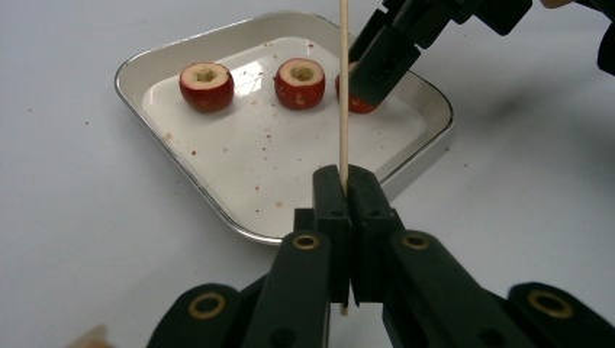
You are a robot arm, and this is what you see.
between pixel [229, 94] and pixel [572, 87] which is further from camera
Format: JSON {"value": "pixel [572, 87]"}
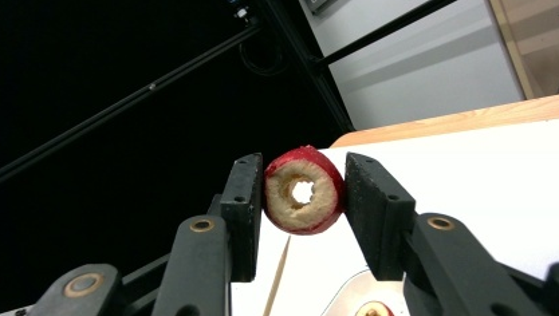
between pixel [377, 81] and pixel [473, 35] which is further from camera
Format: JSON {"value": "pixel [377, 81]"}
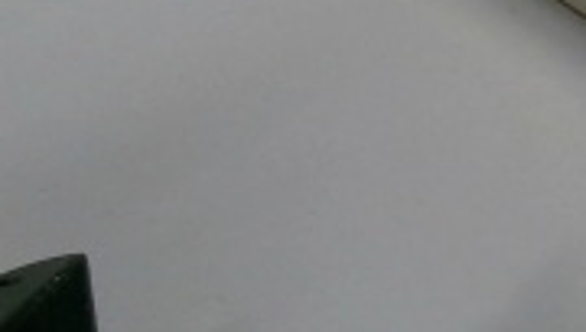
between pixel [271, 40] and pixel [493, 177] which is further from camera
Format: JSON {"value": "pixel [271, 40]"}
